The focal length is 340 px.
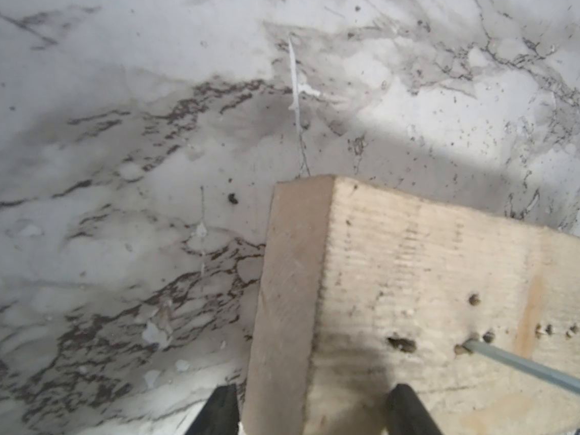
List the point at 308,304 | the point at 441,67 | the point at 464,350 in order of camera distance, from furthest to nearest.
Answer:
the point at 441,67 → the point at 464,350 → the point at 308,304

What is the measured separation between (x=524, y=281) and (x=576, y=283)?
0.042 meters

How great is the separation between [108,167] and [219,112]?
37 millimetres

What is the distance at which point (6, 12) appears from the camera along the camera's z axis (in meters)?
0.089

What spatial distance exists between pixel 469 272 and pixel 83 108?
0.125m

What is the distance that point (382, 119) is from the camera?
144 mm

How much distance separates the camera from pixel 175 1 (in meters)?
0.106

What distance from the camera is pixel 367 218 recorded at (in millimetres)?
92

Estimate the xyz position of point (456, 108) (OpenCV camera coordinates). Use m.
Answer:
(0.082, -0.050, 0.164)

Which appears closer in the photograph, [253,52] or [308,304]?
[308,304]

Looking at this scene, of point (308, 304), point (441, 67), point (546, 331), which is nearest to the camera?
point (308, 304)

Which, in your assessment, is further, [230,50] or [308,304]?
[230,50]

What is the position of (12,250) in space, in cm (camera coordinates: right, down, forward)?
(-7.1, 0.8, 9.2)

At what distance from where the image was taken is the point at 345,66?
13.5 centimetres

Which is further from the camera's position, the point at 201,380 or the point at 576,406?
the point at 576,406

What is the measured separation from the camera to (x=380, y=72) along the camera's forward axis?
14.2 cm

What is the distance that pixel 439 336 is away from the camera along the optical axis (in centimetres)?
10.5

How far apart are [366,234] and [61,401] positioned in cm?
9.4

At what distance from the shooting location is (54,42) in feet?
0.307

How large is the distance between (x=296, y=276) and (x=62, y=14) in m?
0.092

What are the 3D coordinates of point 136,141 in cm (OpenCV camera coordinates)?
(-4.5, -2.1, 10.3)

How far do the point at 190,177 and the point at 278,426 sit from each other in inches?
2.85

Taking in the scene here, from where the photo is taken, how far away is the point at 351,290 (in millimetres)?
90
